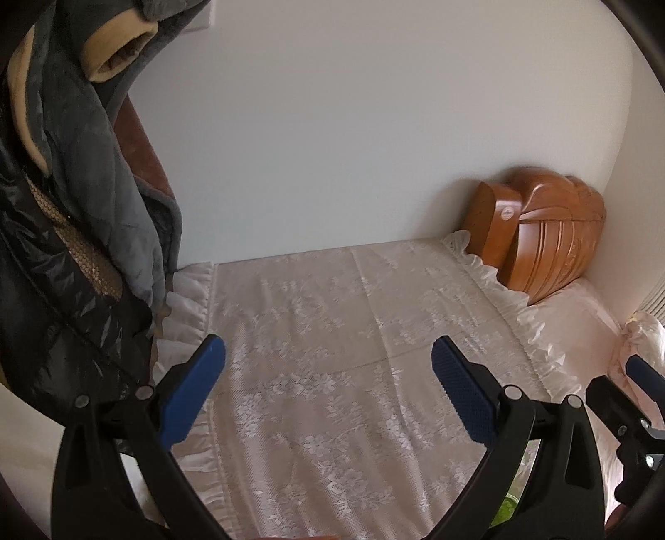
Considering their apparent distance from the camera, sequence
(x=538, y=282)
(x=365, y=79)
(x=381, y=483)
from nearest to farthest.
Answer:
(x=381, y=483) → (x=365, y=79) → (x=538, y=282)

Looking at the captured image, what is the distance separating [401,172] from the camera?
0.505 m

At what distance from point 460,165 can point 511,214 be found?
191mm

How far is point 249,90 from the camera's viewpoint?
329mm

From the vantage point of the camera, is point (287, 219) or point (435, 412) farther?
point (287, 219)

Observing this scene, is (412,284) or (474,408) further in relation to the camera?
(412,284)

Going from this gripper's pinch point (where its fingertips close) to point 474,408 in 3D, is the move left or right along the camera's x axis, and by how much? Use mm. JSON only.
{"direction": "right", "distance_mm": 51}

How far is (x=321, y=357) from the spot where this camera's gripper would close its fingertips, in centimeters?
26.8

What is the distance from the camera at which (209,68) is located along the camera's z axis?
0.279 meters

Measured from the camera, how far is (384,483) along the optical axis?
0.241m

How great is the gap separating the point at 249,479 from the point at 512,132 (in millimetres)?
913

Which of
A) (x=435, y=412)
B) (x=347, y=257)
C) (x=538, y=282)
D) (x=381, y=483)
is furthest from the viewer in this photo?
(x=538, y=282)

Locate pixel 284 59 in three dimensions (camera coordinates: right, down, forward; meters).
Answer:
(-0.071, -0.346, 0.307)

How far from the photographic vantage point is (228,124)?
357 millimetres

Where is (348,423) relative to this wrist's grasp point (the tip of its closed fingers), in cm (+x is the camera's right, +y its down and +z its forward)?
(2.9, 17.4, 17.5)

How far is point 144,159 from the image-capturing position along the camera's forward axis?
292mm

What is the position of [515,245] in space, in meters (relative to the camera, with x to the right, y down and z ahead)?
(0.533, -0.074, 0.585)

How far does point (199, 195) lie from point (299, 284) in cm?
25.8

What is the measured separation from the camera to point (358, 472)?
0.254 m

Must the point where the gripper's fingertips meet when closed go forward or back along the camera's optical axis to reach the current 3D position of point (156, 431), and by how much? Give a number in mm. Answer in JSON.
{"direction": "back", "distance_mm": 83}

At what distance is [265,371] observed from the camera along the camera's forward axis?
0.353 metres

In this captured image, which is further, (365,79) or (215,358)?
(365,79)

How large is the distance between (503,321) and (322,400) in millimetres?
398

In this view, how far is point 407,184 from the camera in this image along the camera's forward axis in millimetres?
529

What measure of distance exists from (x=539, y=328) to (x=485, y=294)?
15.6cm

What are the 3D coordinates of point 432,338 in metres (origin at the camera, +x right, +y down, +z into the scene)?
(0.182, 0.118, 0.414)

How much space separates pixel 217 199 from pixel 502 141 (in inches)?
27.71
